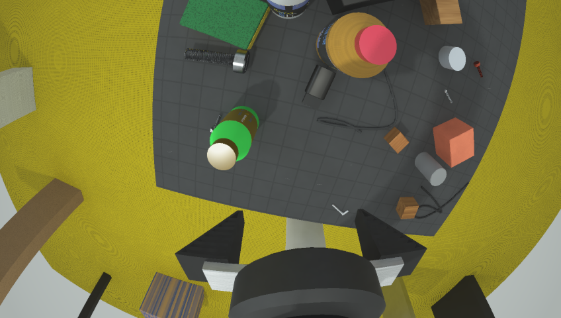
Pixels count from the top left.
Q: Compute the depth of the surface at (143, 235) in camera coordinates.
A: around 162.1 cm
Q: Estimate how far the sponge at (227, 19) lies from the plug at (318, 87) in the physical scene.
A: around 14.0 cm
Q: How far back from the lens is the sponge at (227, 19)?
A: around 22.4 cm
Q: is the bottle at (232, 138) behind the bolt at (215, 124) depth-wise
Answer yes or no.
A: no
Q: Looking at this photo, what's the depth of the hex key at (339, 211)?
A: around 37.9 cm
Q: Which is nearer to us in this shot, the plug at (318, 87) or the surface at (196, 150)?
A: the plug at (318, 87)
